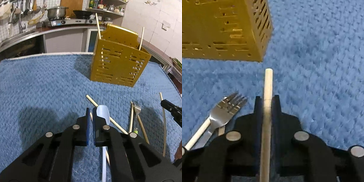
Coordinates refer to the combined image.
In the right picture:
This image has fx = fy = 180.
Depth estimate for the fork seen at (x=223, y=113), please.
0.188m
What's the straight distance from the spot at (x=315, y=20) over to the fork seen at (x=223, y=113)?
0.200m
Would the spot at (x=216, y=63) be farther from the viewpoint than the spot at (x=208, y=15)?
yes
